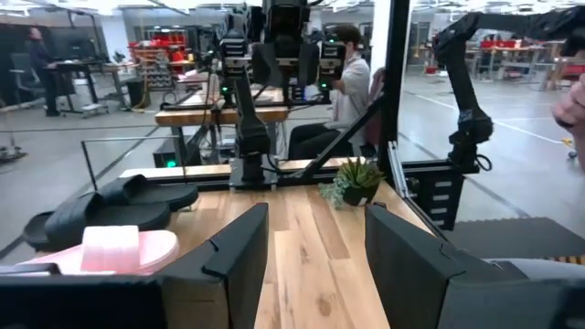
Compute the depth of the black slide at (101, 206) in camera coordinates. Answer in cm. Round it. About 57 cm.
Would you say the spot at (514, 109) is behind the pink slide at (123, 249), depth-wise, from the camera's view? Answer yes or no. Yes.
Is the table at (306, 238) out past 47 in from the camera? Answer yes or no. No.
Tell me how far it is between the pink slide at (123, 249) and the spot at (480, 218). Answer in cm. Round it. About 251 cm.
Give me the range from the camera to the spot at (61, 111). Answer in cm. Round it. About 531 cm.
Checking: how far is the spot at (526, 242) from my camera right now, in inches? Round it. About 76 in.
